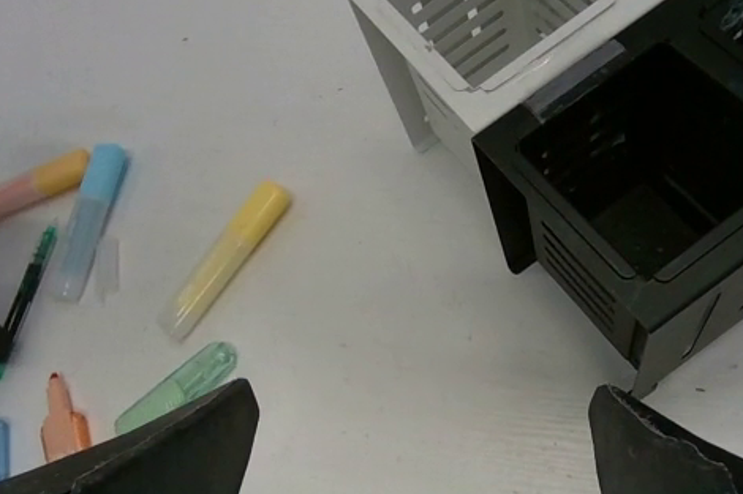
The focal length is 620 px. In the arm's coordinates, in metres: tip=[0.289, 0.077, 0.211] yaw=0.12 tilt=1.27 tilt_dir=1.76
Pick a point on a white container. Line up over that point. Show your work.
White container: pixel (476, 24)
Spot straight below the gripper: (516, 492)
Error right in the image: about -0.003 m
Error up in the image: about 0.235 m
Image right, in the arm's axes = (cos(yaw), sin(yaw)) = (cos(0.12), sin(0.12)) = (0.993, 0.120)
Image up, in the arm's axes = (-sin(yaw), cos(yaw)) = (-0.120, 0.993)
Move = error right * image right + error up * image up = -0.003 * (0.993, 0.120) + 0.235 * (-0.120, 0.993) = (-0.031, 0.233) m
Goal = tip + move = (0.289, 0.077) + (-0.031, 0.233) = (0.258, 0.310) m
Distance to move = sqrt((-0.031)^2 + 0.233^2) = 0.235 m
Already lined up (within 0.02 m)? 0.235 >= 0.02, so no
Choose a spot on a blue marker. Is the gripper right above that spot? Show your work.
Blue marker: pixel (108, 161)
Spot straight below the gripper: (516, 492)
Error right in the image: about -0.281 m
Error up in the image: about 0.232 m
Image right, in the arm's axes = (cos(yaw), sin(yaw)) = (cos(0.12), sin(0.12)) = (0.993, 0.120)
Image up, in the arm's axes = (-sin(yaw), cos(yaw)) = (-0.120, 0.993)
Move = error right * image right + error up * image up = -0.281 * (0.993, 0.120) + 0.232 * (-0.120, 0.993) = (-0.307, 0.197) m
Goal = tip + move = (0.289, 0.077) + (-0.307, 0.197) = (-0.018, 0.274) m
Distance to move = sqrt((-0.307)^2 + 0.197^2) = 0.365 m
Lined up (within 0.02 m)? 0.365 >= 0.02, so no
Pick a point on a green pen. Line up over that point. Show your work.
Green pen: pixel (33, 272)
Spot straight below the gripper: (516, 492)
Error right in the image: about -0.337 m
Error up in the image: about 0.156 m
Image right, in the arm's axes = (cos(yaw), sin(yaw)) = (cos(0.12), sin(0.12)) = (0.993, 0.120)
Image up, in the arm's axes = (-sin(yaw), cos(yaw)) = (-0.120, 0.993)
Move = error right * image right + error up * image up = -0.337 * (0.993, 0.120) + 0.156 * (-0.120, 0.993) = (-0.353, 0.114) m
Goal = tip + move = (0.289, 0.077) + (-0.353, 0.114) = (-0.064, 0.191) m
Distance to move = sqrt((-0.353)^2 + 0.114^2) = 0.371 m
Already lined up (within 0.02 m)? 0.371 >= 0.02, so no
